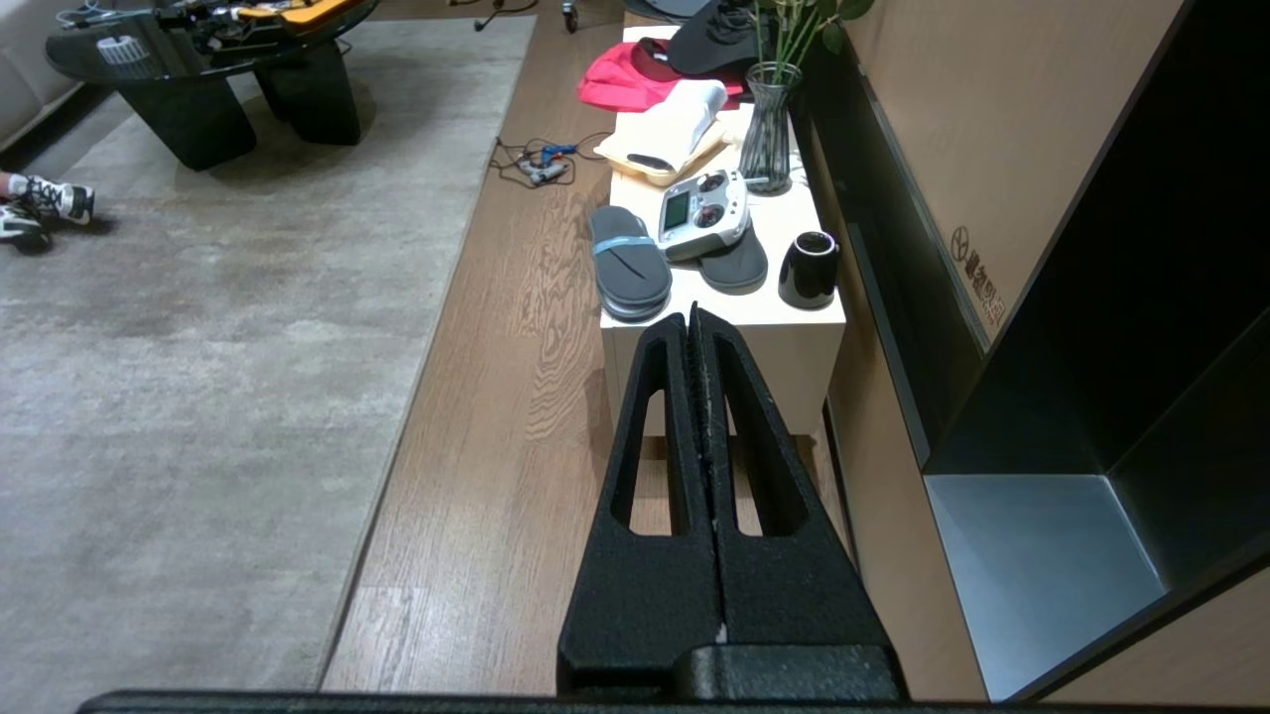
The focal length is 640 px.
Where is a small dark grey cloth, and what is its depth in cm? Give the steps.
Pixel: (734, 266)
Opposite edges: (710, 284), (762, 249)
Span in pixels = sqrt((762 - 710)^2 + (284 - 249)^2) = 63 px
Actual span: about 10.6 cm
Depth = focal length * actual span / span in pixels = 640 * 10.6 / 63 = 107.7 cm
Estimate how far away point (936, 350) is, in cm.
84.4
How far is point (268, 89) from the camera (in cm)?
211.1
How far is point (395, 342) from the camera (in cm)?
153.5
